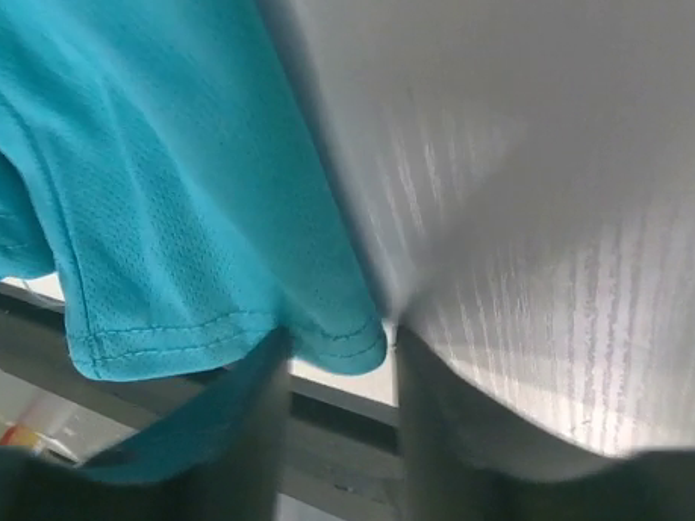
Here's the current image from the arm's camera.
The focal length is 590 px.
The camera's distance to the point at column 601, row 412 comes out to 14.1 cm.
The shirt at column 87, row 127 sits 11.8 cm from the camera.
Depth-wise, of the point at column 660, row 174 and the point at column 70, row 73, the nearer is the point at column 660, row 174.
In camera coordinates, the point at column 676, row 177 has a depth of 8.5 cm.
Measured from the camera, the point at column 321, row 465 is 27.2 cm away.
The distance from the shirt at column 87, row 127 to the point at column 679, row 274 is 11.4 cm.
